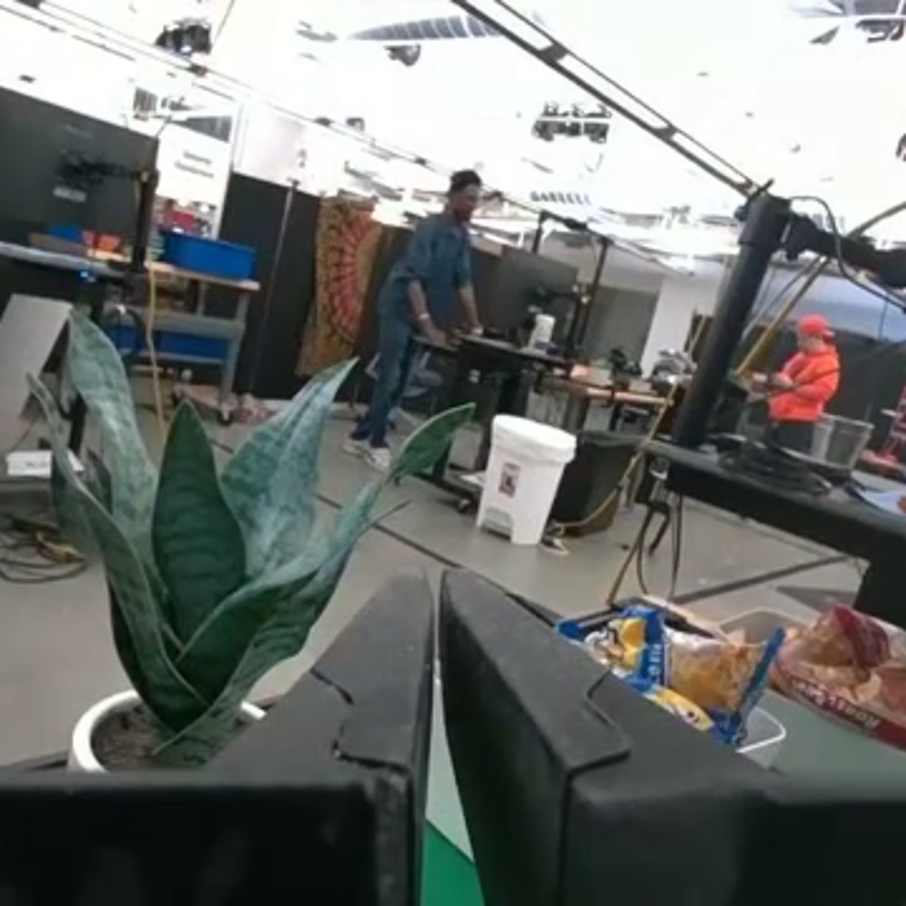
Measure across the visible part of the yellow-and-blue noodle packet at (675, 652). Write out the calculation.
True size ≈ 9.8 cm
Endpoints: (609, 622), (761, 691)
Apparent size = sqrt((761 - 609)^2 + (691 - 622)^2) = 167 px
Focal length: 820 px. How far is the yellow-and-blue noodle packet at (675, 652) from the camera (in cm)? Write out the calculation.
Distance = focal length * true size / apparent size = 820 * 9.8 / 167 = 48.1 cm
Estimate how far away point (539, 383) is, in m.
4.935
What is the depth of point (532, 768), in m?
0.066
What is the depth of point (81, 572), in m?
2.807
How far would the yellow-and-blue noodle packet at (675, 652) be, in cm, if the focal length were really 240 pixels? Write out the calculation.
Distance = focal length * true size / apparent size = 240 * 9.8 / 167 = 14.1 cm
